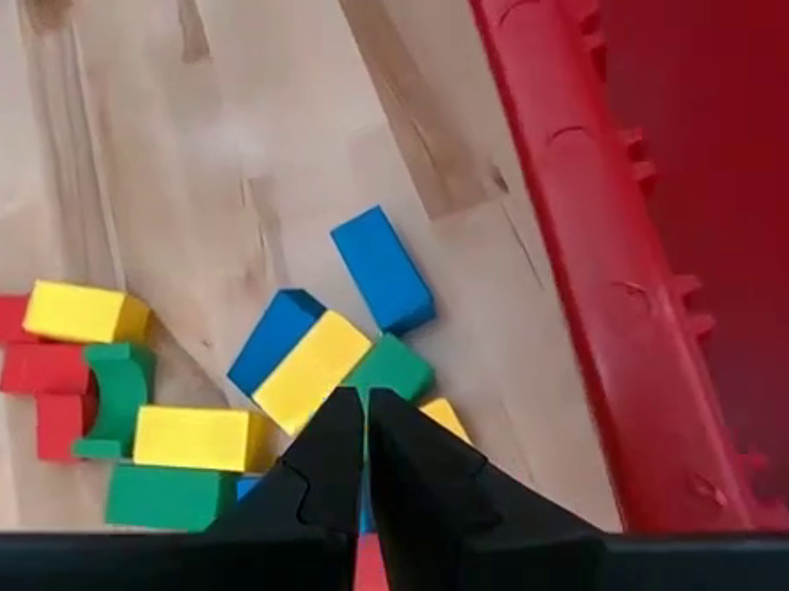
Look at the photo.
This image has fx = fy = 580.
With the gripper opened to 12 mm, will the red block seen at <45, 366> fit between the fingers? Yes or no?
No
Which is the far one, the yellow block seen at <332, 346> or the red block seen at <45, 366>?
The red block.
